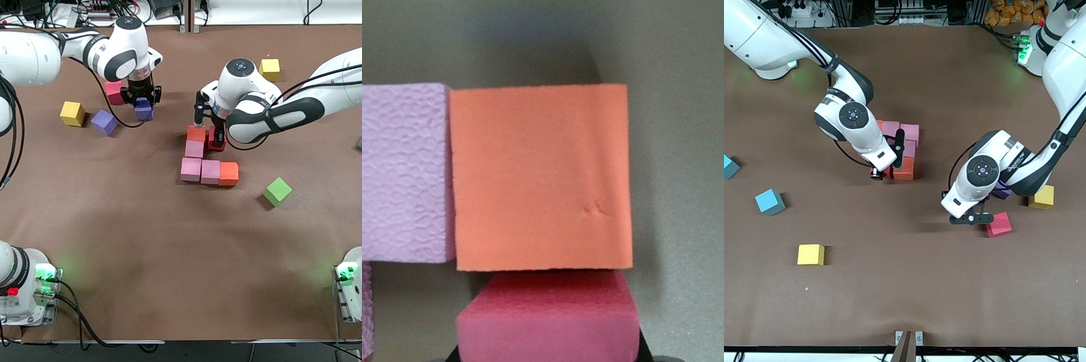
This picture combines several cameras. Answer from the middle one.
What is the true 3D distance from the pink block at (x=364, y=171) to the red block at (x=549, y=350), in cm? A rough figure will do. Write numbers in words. eight centimetres
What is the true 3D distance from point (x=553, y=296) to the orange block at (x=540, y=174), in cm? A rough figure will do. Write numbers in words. four centimetres
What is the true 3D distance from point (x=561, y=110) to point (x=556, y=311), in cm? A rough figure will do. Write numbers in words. six centimetres
